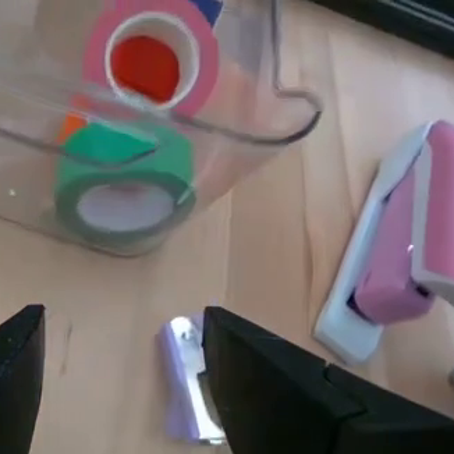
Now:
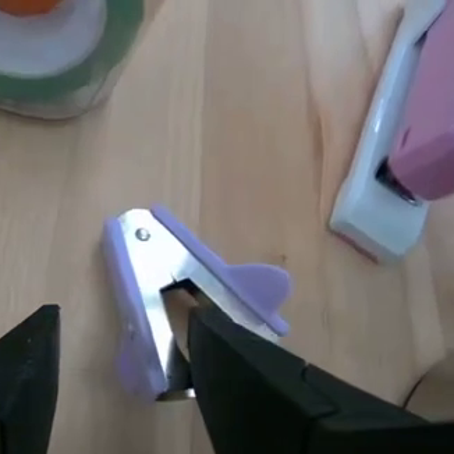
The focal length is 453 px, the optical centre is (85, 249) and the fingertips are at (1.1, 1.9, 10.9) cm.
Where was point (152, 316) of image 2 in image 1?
[192, 390]
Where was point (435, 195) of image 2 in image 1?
[385, 322]
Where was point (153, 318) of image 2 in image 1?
[193, 391]
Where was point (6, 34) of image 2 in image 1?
[109, 210]
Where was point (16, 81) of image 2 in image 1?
[108, 232]
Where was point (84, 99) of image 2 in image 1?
[150, 244]
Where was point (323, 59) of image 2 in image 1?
[317, 204]
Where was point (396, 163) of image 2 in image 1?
[359, 297]
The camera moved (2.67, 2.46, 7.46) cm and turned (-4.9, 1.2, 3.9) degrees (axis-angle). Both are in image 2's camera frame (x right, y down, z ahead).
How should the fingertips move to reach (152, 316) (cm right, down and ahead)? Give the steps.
Match in image 1: (192, 390)
Lens distortion: small
Corrected for the turn = (192, 390) rotated by (4.9, -1.2, -3.9) degrees = (188, 341)
Disparity in x = 188 - 152 = 36 px
Pixels from centre = 188 - 85 = 103 px
Depth = (focal length * move right - pixels from centre * move ahead) / disparity = (453 * 2.67 - 103 * 7.46) / 36 = (1209.51 - 768.38) / 36 = 441.13 / 36 = 12.3 cm
Right of the camera = (x - centre x) * depth / focal length = (152 - 85) * 12.3 / 453 = 1.8 cm
Down from the camera = (y - centre y) * depth / focal length = (316 - 249) * 12.3 / 453 = 1.8 cm
Offset = (right, down, depth) - fingertips = (1.8, 1.8, 12.3) - (1.1, 1.9, 10.9) = (0.7, -0.1, 1.4) cm
If I closed now, would that point be between the fingertips? maybe
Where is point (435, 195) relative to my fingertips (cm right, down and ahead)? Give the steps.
Match in image 1: (385, 322)
Lens distortion: small
Corrected for the turn = (385, 322) rotated by (4.9, -1.2, -3.9) degrees = (372, 262)
Disparity in y = 262 - 195 = 67 px
Pixels from centre = 262 - 249 = 13 px
Depth = (focal length * move down - pixels from centre * move ahead) / disparity = (453 * 2.46 - 13 * 7.46) / 67 = (1114.38 - 96.98) / 67 = 1017.4 / 67 = 15.2 cm
Right of the camera = (x - centre x) * depth / focal length = (435 - 85) * 15.2 / 453 = 11.7 cm
Down from the camera = (y - centre y) * depth / focal length = (195 - 249) * 15.2 / 453 = -1.8 cm
Offset = (right, down, depth) - fingertips = (11.7, -1.8, 15.2) - (1.1, 1.9, 10.9) = (10.6, -3.7, 4.3) cm
If I closed now, would that point be between the fingertips? no
